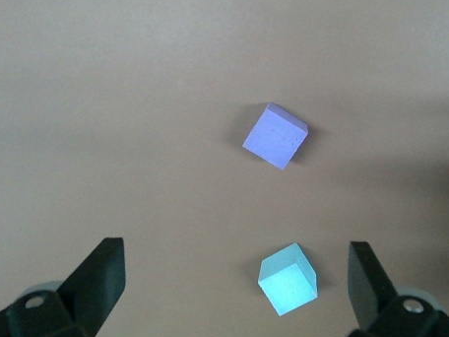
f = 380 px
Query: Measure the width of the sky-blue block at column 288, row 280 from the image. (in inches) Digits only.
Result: 3.0
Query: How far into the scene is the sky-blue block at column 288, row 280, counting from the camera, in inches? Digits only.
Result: 20.5
